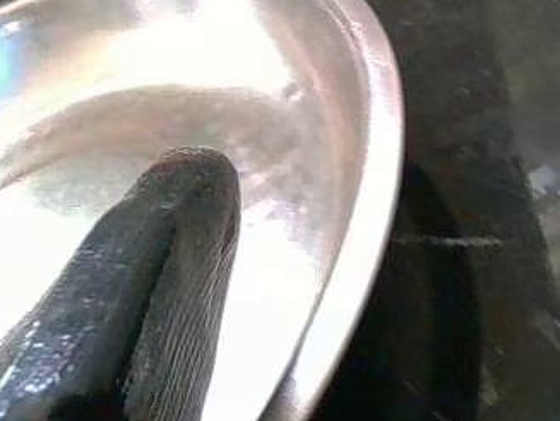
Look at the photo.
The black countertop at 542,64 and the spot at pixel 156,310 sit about 12.4 cm from each other.
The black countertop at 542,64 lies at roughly 15.7 cm from the camera.
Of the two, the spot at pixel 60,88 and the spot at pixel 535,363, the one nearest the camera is the spot at pixel 535,363.
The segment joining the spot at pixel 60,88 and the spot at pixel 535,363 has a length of 16.8 cm.
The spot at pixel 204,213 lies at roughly 8.8 cm from the camera.
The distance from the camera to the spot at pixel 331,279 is 9.8 cm.
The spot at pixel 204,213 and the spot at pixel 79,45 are 14.9 cm apart.
